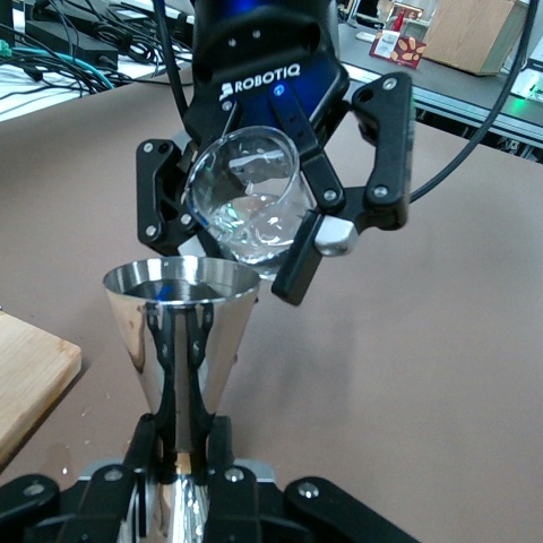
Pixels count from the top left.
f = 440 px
Query: Does the cup have a width larger than 10 centimetres?
1: Yes 2: No
Result: 2
